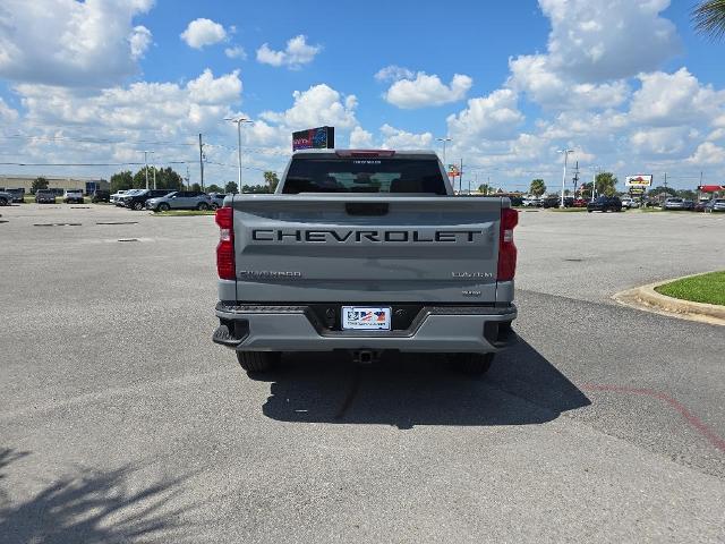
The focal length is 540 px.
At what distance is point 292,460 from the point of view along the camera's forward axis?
3406 mm

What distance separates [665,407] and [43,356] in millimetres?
5678

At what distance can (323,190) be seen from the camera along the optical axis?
18.9 ft

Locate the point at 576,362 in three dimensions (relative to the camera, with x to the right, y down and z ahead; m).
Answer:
(2.13, 0.90, 5.42)

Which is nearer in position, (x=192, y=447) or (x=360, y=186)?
(x=192, y=447)

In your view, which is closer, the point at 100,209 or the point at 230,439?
the point at 230,439

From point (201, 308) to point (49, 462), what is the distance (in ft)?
14.2

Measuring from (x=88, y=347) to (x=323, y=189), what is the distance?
2994 millimetres

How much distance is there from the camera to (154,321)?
6.89 metres

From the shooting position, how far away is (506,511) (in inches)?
113

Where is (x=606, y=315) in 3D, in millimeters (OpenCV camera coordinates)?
(3343, 597, 7441)

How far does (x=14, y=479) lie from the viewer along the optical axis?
3.14 m

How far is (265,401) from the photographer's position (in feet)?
14.3

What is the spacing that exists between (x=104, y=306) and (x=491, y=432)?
19.8ft

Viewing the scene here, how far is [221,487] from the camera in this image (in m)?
3.08

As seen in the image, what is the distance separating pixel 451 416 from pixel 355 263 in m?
1.39

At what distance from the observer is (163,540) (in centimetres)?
262

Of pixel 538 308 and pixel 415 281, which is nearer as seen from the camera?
pixel 415 281

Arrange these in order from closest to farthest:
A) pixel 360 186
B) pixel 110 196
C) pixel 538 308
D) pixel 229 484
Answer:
1. pixel 229 484
2. pixel 360 186
3. pixel 538 308
4. pixel 110 196

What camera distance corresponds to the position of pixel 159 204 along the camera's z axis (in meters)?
42.1

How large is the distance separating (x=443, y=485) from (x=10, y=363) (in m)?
4.38

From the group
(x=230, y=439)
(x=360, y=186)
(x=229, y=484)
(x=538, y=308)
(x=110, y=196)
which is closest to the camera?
(x=229, y=484)

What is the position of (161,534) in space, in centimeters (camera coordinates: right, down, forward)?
(-98, 128, 266)
